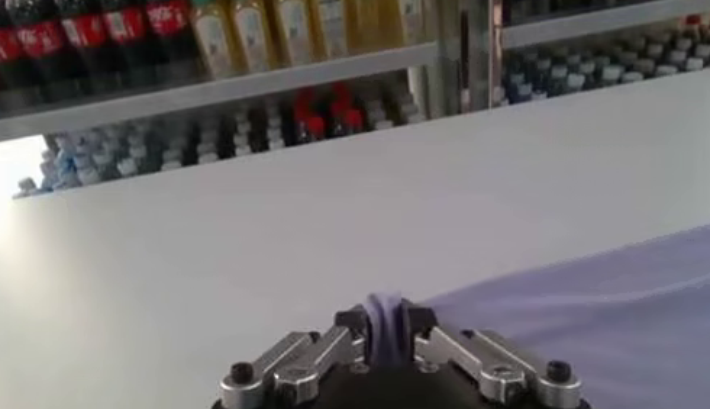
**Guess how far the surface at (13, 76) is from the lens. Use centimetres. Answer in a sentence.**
The camera sees the surface at (13, 76) at a depth of 75.4 cm.

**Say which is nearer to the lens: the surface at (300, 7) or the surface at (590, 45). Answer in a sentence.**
Comparing the surface at (300, 7) and the surface at (590, 45), the smaller distance from the camera belongs to the surface at (300, 7).

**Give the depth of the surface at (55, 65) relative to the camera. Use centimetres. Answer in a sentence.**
From where the picture was taken, the surface at (55, 65) is about 75.6 cm away.

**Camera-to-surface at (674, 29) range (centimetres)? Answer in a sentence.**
The surface at (674, 29) lies at roughly 99.5 cm from the camera.

